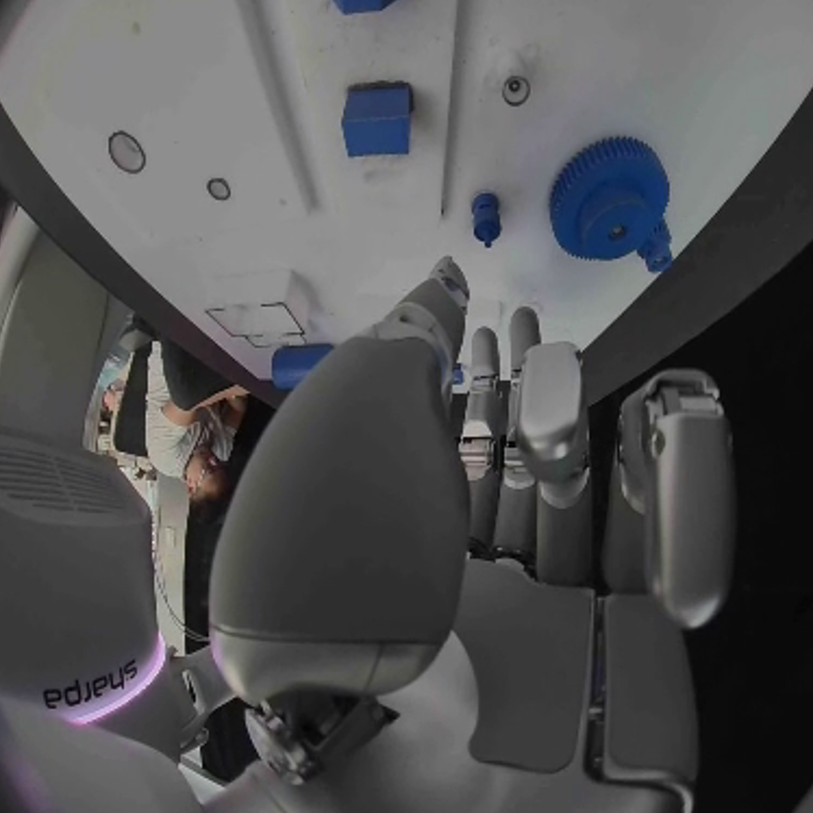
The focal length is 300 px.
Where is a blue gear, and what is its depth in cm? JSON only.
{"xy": [607, 198], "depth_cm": 10.6}
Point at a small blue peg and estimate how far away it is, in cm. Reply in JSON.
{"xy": [485, 214], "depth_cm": 13.0}
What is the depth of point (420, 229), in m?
0.143
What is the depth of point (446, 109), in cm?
8.9
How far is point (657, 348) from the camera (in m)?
0.277
